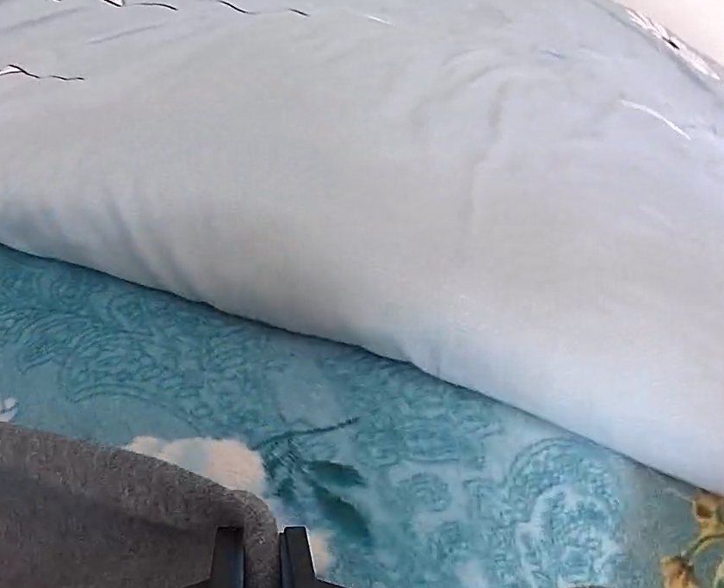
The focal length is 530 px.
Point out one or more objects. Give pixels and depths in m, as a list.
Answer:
- pale blue quilt (342, 158): 0.283 m

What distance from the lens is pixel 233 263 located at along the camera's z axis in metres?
0.234

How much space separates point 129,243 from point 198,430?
9.7 centimetres

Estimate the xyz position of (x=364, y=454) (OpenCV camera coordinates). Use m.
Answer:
(0.002, 0.067, 0.216)

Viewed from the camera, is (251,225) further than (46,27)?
No

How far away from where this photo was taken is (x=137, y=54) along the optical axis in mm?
346

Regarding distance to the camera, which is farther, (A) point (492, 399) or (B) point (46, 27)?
(B) point (46, 27)

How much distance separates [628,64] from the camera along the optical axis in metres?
0.567

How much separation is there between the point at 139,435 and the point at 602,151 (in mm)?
348

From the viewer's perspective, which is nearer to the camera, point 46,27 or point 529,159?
point 529,159

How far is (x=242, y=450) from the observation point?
0.682 feet

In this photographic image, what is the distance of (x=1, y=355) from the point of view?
218mm

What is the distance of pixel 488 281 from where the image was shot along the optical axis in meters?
0.237

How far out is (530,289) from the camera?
23.9cm

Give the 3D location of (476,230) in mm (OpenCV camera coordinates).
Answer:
(58, -33, 262)

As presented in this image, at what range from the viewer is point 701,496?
0.233 metres

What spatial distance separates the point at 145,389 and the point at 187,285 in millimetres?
54

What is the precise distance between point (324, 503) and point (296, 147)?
0.185 metres
